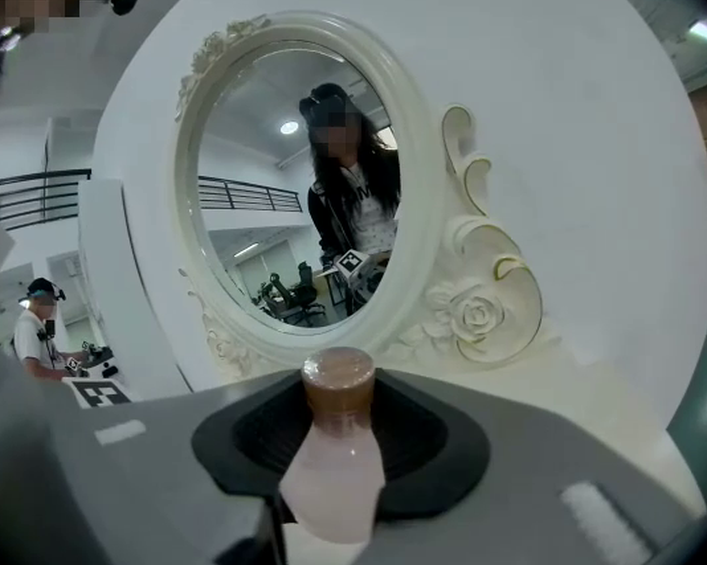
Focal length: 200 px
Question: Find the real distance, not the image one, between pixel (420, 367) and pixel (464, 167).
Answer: 0.254 meters

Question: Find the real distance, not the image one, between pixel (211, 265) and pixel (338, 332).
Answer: 0.323 meters

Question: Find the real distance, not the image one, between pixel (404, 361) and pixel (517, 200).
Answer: 0.244 meters

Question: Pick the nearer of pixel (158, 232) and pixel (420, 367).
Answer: Pixel (420, 367)

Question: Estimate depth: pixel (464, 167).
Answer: 0.176 meters

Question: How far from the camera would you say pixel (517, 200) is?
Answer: 0.171 meters

